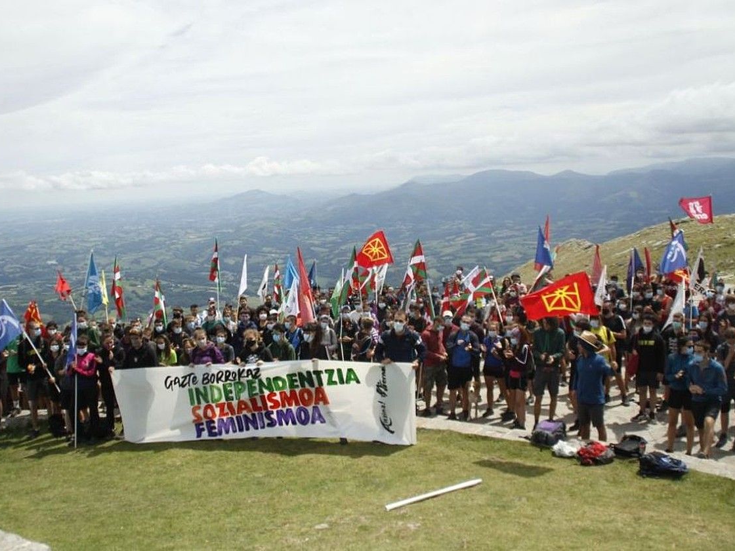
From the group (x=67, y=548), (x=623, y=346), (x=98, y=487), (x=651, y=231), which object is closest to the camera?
(x=67, y=548)

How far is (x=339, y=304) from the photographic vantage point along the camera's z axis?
20.1 metres

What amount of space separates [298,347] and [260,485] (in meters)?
5.99

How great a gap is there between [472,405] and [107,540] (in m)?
9.88

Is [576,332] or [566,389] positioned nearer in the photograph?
[576,332]

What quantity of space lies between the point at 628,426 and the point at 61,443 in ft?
42.3

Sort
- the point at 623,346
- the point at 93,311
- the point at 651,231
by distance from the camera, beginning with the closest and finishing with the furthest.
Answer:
1. the point at 623,346
2. the point at 93,311
3. the point at 651,231

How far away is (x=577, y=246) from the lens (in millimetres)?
75223

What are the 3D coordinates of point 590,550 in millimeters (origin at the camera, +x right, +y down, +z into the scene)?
(2695, 3331, 7231)

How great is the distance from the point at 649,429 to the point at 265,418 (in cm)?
830

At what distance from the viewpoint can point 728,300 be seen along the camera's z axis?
15.9 meters

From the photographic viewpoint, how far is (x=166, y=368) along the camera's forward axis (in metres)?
13.0

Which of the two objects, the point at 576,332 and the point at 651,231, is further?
the point at 651,231

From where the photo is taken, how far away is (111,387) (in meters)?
13.7

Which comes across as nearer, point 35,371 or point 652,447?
point 652,447

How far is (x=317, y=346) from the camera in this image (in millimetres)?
14465

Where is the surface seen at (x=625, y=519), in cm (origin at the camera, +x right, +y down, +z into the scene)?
(349, 331, 811)

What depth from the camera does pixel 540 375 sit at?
41.6 feet

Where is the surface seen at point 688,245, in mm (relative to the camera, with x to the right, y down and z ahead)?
(30002, -2784, 56244)

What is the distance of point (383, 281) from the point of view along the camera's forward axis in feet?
80.7

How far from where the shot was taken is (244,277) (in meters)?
24.5

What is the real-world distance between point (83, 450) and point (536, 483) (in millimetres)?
9580

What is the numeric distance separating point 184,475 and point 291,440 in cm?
249
